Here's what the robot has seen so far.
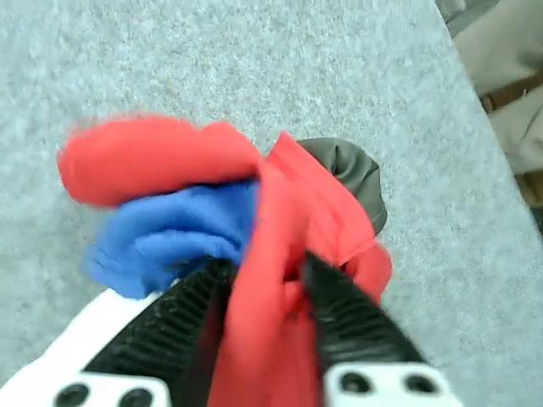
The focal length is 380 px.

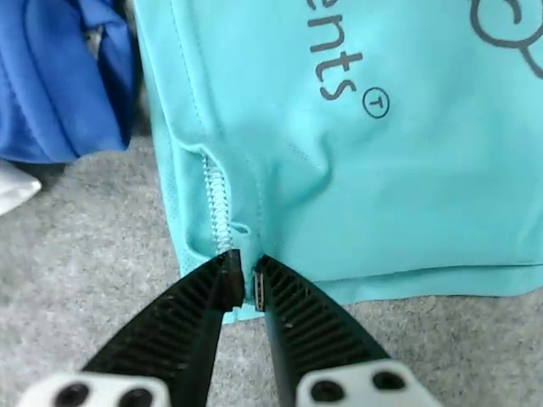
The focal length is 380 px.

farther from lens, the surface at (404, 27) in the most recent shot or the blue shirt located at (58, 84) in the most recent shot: surface at (404, 27) in the most recent shot
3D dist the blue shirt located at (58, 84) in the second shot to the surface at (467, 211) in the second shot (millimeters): 143
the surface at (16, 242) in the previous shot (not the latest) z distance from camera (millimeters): 252
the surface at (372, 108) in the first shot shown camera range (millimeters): 324
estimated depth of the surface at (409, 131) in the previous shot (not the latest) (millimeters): 328
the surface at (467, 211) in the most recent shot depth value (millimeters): 142
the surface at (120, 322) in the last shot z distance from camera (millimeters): 156
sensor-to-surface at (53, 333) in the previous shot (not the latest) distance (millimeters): 248
